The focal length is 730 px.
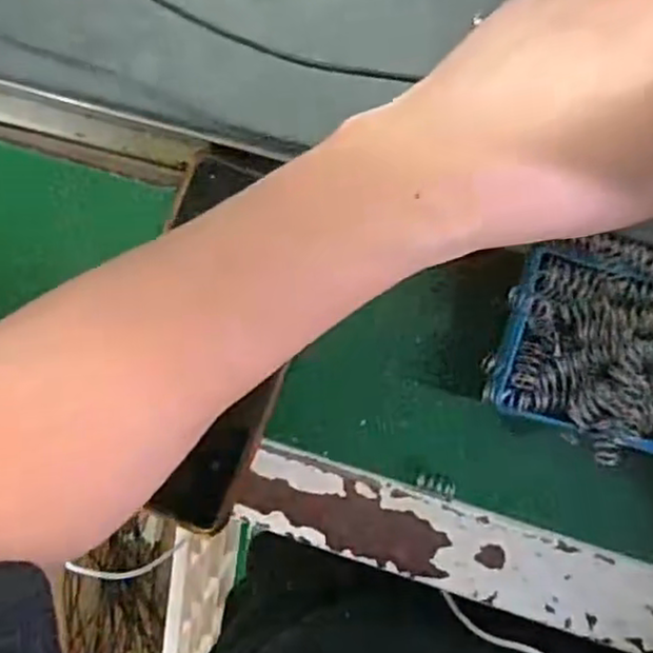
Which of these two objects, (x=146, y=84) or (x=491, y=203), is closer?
(x=491, y=203)

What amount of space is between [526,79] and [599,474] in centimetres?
19.9

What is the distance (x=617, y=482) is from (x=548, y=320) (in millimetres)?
87

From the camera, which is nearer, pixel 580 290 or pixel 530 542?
pixel 580 290

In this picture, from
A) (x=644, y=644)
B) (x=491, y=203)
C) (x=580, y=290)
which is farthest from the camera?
(x=644, y=644)

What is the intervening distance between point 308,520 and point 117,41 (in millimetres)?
232

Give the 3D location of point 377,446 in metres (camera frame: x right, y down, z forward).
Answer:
(0.024, 0.056, 0.347)

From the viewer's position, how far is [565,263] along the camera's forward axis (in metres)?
0.29

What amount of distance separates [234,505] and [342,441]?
58 millimetres

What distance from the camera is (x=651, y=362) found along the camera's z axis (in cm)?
28.7

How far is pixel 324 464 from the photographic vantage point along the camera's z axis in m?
0.34

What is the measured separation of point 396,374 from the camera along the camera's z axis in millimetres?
341

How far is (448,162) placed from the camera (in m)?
0.20

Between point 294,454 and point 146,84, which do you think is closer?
point 146,84

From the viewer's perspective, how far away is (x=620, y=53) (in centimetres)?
19.3

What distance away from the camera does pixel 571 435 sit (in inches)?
11.99

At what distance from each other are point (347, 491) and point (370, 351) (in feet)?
0.21

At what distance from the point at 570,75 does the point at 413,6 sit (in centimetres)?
12.2

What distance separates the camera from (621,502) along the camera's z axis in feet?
1.08

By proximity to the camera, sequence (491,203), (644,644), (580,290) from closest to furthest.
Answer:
(491,203) → (580,290) → (644,644)

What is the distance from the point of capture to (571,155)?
197 millimetres

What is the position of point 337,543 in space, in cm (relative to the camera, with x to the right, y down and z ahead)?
(0.5, 10.0, 34.4)

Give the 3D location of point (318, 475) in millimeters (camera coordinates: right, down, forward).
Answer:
(-4, 68, 341)
